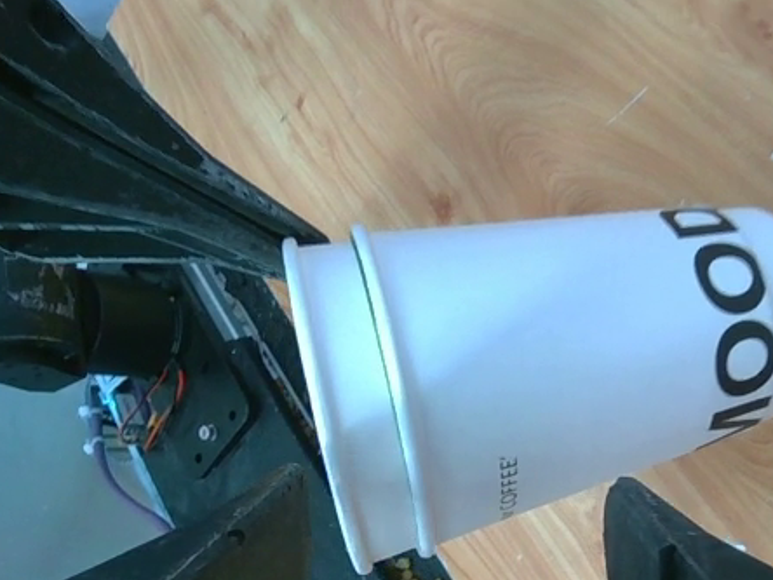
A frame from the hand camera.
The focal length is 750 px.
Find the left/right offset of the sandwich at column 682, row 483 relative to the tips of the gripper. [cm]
Can't see any sandwich.
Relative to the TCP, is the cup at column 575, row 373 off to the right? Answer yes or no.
Yes.
